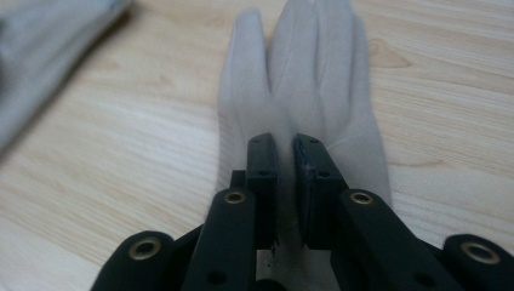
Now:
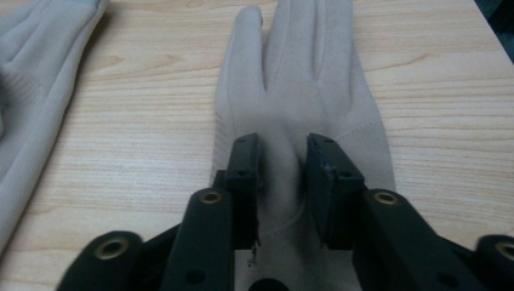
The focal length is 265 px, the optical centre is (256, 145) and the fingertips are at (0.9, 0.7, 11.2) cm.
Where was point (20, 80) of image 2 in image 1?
[13, 68]
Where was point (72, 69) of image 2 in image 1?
[63, 66]
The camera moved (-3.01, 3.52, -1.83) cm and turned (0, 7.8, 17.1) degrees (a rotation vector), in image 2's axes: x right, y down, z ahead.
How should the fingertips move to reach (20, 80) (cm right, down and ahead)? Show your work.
In image 1: (13, 68)
Lens distortion: small
Without the rotation = (13, 68) rotated by (0, -7.8, -17.1) degrees = (-78, 148)
Disparity in x = -78 − 20 = -98 px
Pixels from centre = -78 − 256 = -334 px
Depth = (focal length × move right − pixels from centre × move ahead) ÷ disparity = (265 × (-3.01) − (-334) × (-1.83)) ÷ (-98) = (-797.65 − 611.22) ÷ (-98) = -1408.87 ÷ (-98) = 14.4 cm
Right of the camera ≈ -13.0 cm
Down from the camera ≈ -3.6 cm
Offset = (right, down, depth) − fingertips = (-13.0, -3.6, 14.4) − (0.9, 0.7, 11.2) = (-13.9, -4.3, 3.2) cm
Would the fingertips close on that exact spot? no
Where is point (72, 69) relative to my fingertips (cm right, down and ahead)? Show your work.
In image 1: (63, 66)
Lens distortion: small
Without the rotation = (63, 66) rotated by (0, -7.8, -17.1) degrees = (-16, 130)
Disparity in x = -16 − 72 = -88 px
Pixels from centre = -16 − 256 = -272 px
Depth = (focal length × move right − pixels from centre × move ahead) ÷ disparity = (265 × (-3.01) − (-272) × (-1.83)) ÷ (-88) = (-797.65 − 497.76) ÷ (-88) = -1295.41 ÷ (-88) = 14.7 cm
Right of the camera = (x − centre x) × depth ÷ focal length = (72 − 256) × 14.7 ÷ 265 = -10.2 cm
Down from the camera = (y − centre y) × depth ÷ focal length = (69 − 145) × 14.7 ÷ 265 = -4.2 cm
Offset = (right, down, depth) − fingertips = (-10.2, -4.2, 14.7) − (0.9, 0.7, 11.2) = (-11.1, -4.9, 3.5) cm
Would the fingertips close on that exact spot? no
